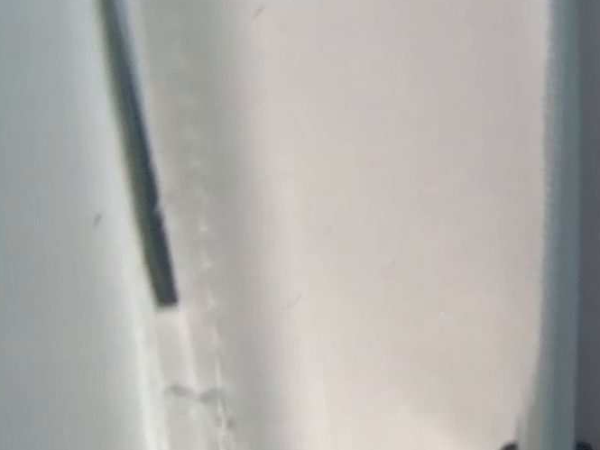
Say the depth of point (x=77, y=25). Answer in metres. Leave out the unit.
0.129
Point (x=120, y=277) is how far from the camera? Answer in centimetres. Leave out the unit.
13.5
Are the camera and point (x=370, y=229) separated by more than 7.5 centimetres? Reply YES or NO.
YES.
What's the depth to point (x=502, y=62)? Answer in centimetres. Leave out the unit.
8.6
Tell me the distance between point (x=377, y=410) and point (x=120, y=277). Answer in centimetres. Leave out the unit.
5.3
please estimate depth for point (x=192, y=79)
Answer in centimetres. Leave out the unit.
11.8
